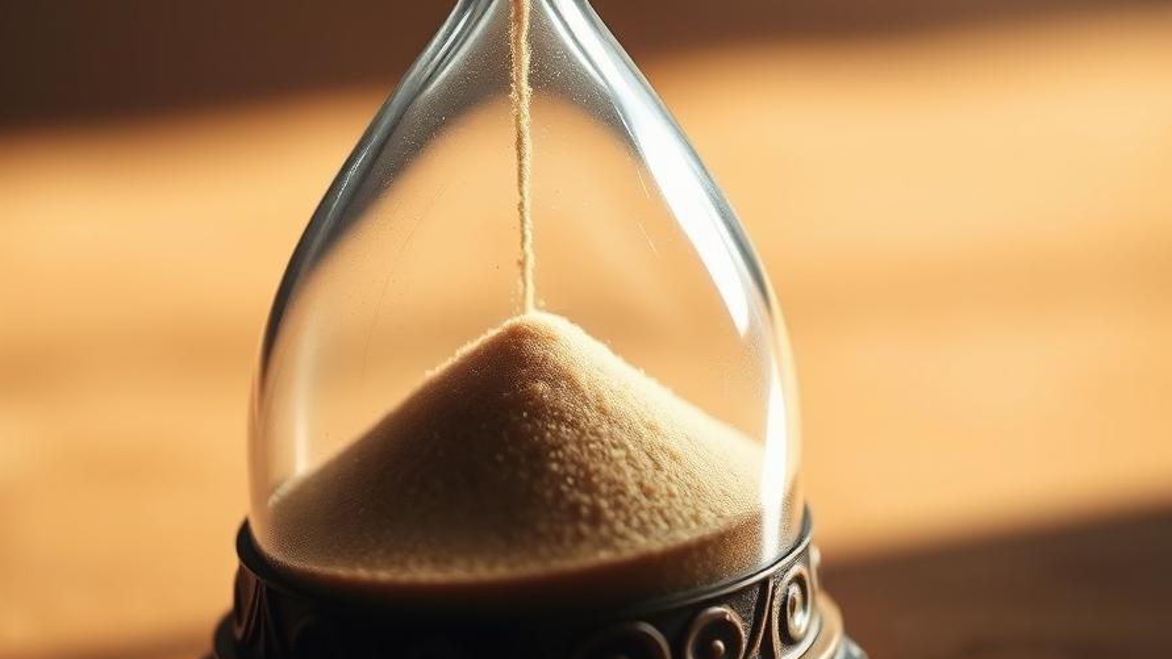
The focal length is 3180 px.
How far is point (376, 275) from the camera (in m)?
0.363
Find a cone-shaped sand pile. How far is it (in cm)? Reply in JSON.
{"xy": [530, 480], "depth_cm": 35.0}
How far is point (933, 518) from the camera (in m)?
0.446
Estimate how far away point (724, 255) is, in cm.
36.6
